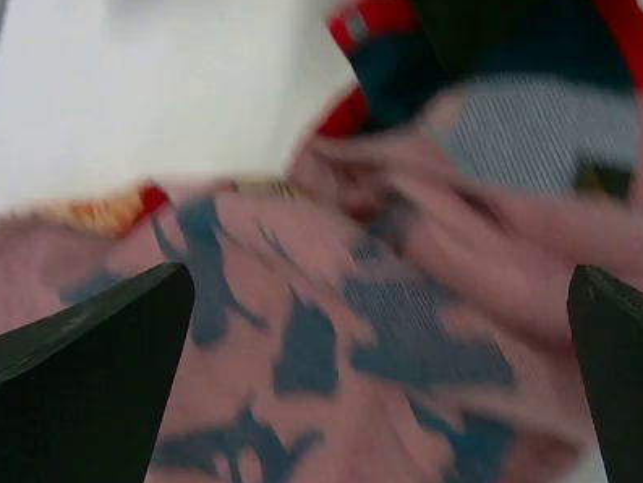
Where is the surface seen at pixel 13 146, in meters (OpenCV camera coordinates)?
(-0.232, -0.073, 0.500)

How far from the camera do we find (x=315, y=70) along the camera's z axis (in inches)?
14.68

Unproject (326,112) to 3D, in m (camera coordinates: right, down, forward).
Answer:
(0.002, -0.069, 0.337)

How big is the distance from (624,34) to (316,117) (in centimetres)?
17.7

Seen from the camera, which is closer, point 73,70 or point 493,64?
point 493,64

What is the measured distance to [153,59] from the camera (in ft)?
1.40

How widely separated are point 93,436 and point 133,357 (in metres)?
0.02

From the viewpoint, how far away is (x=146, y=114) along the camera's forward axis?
1.425 feet

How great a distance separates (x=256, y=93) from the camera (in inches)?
15.49

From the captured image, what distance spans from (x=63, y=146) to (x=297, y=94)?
0.20m

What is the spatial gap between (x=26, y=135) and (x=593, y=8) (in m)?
0.41

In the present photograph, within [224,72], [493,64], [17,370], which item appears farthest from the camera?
[224,72]

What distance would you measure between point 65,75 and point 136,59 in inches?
2.67

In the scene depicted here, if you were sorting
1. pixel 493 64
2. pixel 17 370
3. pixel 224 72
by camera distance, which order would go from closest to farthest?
pixel 17 370 → pixel 493 64 → pixel 224 72

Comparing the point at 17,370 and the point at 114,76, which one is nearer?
the point at 17,370

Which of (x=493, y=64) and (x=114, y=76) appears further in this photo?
(x=114, y=76)

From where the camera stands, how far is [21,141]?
495mm

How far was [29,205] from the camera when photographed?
0.50 meters

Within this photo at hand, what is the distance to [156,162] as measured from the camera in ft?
1.43

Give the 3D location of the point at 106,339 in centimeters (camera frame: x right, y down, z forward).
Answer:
(-3.7, 1.7, 11.5)

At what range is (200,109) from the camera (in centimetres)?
41.4

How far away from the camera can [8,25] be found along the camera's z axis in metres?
0.49

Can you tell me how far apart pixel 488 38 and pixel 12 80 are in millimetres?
381
